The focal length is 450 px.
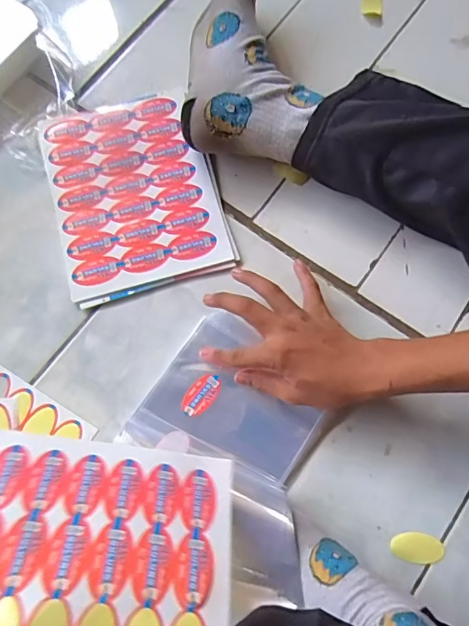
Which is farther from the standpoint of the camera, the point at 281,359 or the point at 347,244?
the point at 347,244

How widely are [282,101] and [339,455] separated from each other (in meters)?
0.36

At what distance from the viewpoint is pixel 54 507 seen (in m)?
0.34

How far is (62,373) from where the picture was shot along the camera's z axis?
46.4 cm

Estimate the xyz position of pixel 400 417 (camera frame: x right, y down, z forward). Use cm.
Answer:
(16.3, 10.3, 44.5)

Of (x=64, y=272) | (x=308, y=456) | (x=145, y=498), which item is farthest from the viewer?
(x=64, y=272)

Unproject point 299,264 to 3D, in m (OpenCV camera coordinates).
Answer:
(0.067, -0.050, 0.461)

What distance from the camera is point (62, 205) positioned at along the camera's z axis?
50.9 cm

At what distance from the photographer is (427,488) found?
0.43 m

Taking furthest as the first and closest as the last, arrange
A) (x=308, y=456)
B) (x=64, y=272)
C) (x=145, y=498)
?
(x=64, y=272) → (x=308, y=456) → (x=145, y=498)

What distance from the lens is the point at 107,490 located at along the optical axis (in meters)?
0.36

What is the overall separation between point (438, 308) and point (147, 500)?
0.34m

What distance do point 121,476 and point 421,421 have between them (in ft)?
0.94

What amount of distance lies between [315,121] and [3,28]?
39.1cm

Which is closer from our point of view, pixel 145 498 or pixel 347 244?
pixel 145 498

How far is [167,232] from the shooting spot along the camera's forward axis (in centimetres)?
49.3

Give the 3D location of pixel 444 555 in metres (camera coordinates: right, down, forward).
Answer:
(0.189, 0.219, 0.410)

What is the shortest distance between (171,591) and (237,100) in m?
0.44

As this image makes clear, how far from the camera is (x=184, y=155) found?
1.696 feet

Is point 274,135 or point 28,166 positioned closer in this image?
point 274,135

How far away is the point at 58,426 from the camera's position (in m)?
0.44

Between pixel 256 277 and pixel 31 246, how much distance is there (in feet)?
0.83

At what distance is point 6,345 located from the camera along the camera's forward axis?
0.47 metres
